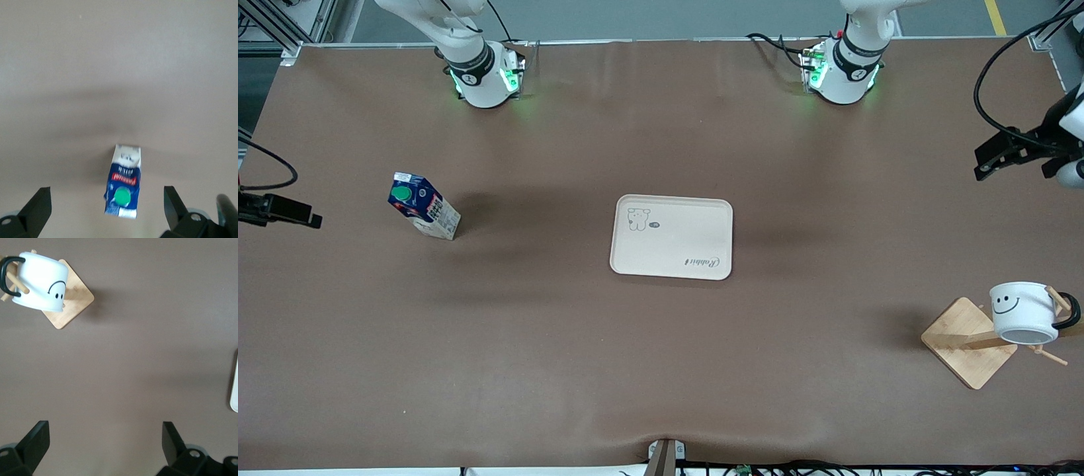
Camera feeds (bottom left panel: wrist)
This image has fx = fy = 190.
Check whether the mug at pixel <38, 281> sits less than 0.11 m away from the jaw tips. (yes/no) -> No.
